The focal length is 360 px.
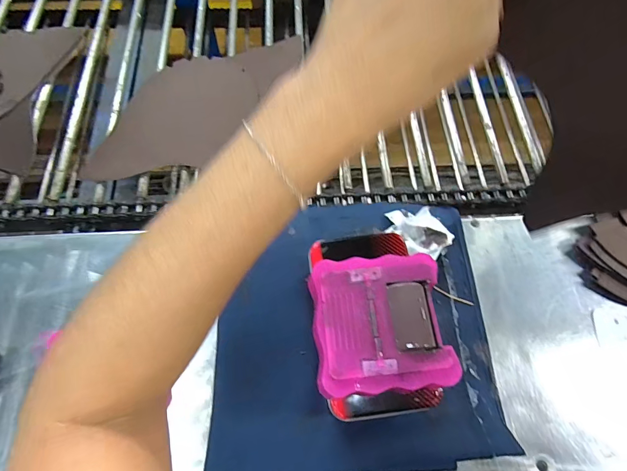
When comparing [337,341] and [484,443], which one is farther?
[484,443]

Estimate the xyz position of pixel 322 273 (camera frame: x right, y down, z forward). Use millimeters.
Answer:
(7, 32, 308)

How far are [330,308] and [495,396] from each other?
0.238 meters

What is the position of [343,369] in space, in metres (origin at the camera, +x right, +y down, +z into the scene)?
(0.023, 0.102, 0.278)

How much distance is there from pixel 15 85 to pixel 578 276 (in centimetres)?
83.7

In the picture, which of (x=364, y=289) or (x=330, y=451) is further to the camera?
(x=330, y=451)

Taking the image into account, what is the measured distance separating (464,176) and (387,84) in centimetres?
42.6

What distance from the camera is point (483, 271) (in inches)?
17.74

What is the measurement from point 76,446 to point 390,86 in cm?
21.6

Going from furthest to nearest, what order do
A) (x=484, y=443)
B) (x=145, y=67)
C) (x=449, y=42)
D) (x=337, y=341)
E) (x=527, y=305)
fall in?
(x=145, y=67) → (x=527, y=305) → (x=484, y=443) → (x=337, y=341) → (x=449, y=42)

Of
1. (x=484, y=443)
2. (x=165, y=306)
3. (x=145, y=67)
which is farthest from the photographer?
(x=145, y=67)

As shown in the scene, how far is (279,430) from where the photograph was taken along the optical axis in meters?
0.369

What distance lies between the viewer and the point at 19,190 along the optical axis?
1.614 ft

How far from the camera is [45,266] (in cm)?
43.9

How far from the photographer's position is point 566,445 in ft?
1.240

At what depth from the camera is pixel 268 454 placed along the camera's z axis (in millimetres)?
356

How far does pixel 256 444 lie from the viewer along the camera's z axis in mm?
357

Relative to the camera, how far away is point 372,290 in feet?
0.987

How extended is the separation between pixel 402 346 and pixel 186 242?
0.638 feet

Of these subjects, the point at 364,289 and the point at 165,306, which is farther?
the point at 364,289

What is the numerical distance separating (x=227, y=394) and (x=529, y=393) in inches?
12.79

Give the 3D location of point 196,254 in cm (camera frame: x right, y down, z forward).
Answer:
(-5.4, 0.9, 16.7)

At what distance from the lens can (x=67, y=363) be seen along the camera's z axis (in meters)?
0.175
